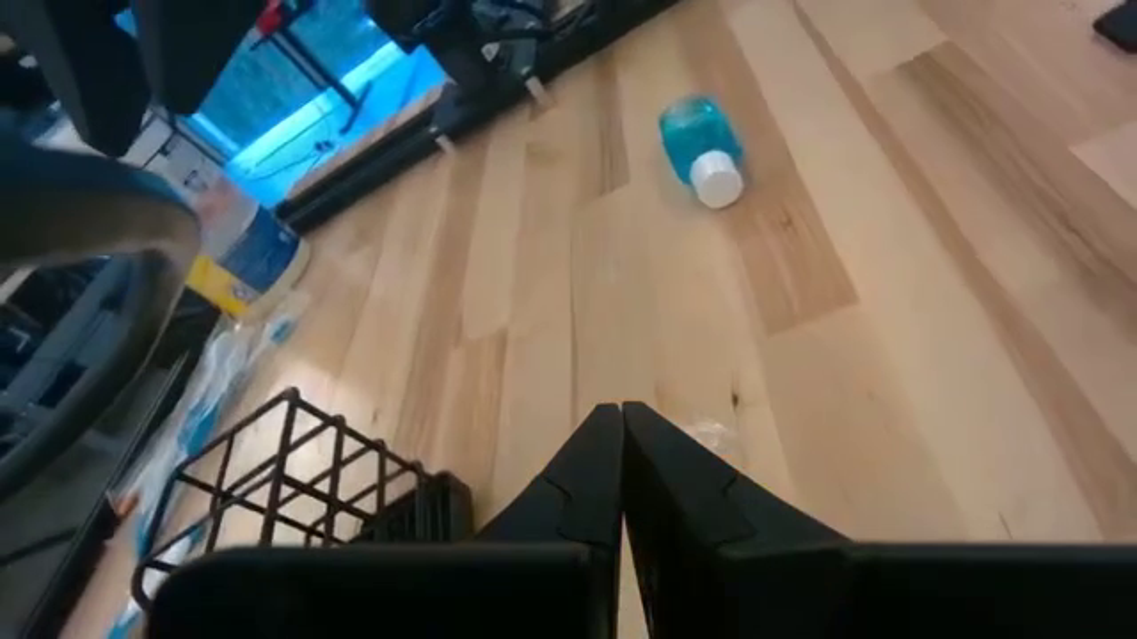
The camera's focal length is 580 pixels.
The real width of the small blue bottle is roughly 3.8 centimetres.
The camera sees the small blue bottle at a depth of 31.1 centimetres.
